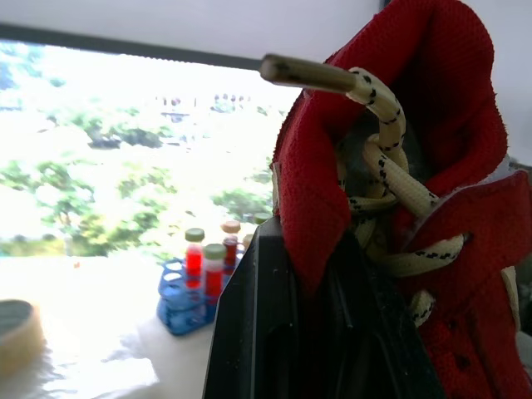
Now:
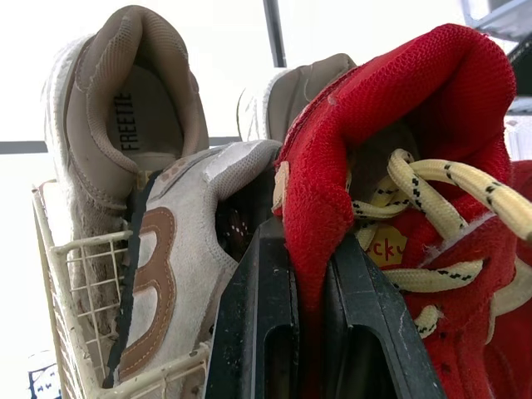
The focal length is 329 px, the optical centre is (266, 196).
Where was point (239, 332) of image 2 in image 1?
on the gripper
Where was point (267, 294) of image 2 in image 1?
on the gripper
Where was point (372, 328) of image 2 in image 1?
on the gripper
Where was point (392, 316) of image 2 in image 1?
on the gripper
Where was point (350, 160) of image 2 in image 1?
on the gripper
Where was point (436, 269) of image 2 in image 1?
on the gripper
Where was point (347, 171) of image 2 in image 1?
on the gripper
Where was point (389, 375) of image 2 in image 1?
on the gripper
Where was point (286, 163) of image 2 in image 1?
on the gripper
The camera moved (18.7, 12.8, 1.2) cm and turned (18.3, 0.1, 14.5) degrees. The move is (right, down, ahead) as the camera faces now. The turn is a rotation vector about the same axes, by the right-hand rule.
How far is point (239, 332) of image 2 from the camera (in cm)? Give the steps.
In image 1: it moves with the camera, so can't triangulate
Depth: about 5.8 cm
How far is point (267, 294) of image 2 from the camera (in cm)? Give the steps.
In image 1: it moves with the camera, so can't triangulate
Depth: about 6.0 cm
